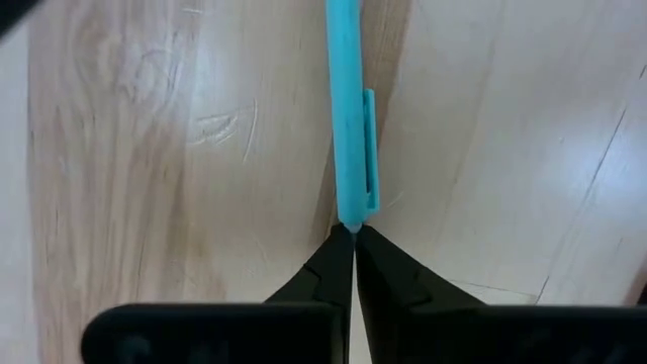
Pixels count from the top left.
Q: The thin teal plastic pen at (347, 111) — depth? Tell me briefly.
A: Roughly 87 millimetres.
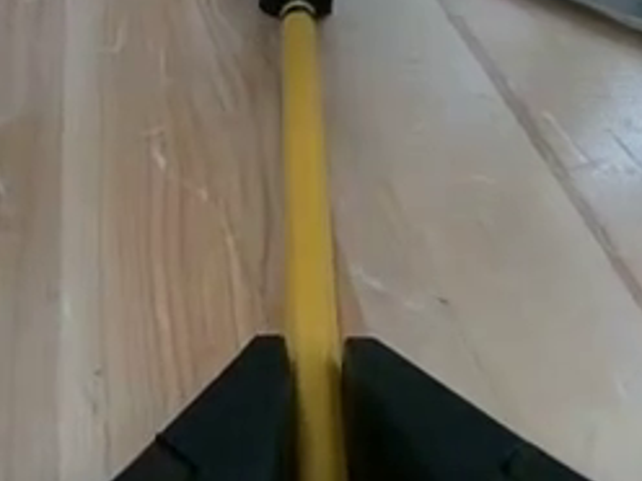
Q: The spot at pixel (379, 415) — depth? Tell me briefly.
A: Roughly 74 millimetres.
